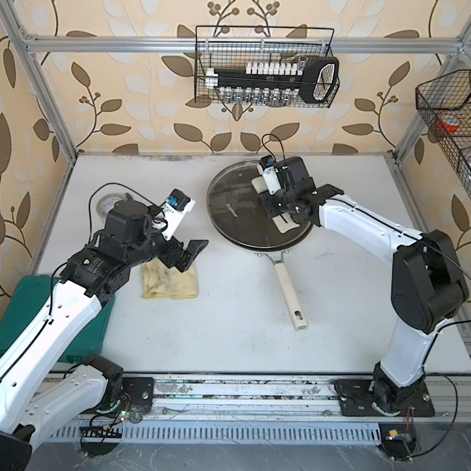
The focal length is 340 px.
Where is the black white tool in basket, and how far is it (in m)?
(260, 81), 0.847 m
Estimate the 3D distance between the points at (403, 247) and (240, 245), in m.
0.445
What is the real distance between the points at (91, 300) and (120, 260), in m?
0.083
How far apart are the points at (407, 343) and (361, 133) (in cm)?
79.8
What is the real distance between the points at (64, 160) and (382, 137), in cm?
114.0
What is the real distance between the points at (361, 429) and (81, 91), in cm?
113.4
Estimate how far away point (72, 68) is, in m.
1.010
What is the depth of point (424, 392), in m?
0.754
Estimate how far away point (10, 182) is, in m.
0.910
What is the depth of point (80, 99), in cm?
109.6
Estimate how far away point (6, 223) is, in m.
0.896
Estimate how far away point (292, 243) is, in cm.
89.8
